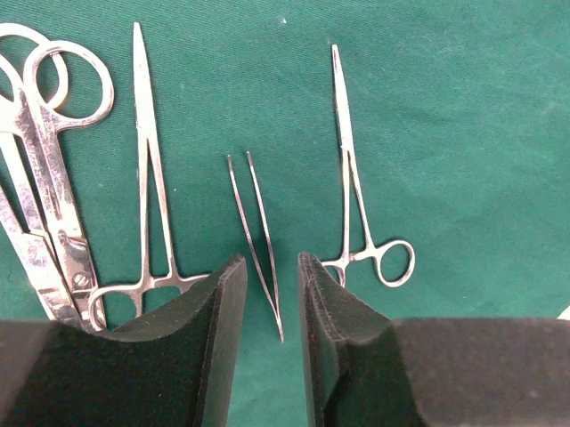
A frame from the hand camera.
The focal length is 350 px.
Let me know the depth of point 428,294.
206 millimetres
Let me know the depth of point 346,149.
160 millimetres
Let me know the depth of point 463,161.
182 millimetres
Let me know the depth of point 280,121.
147 millimetres
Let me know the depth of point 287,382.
197 millimetres
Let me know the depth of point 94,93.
125 millimetres
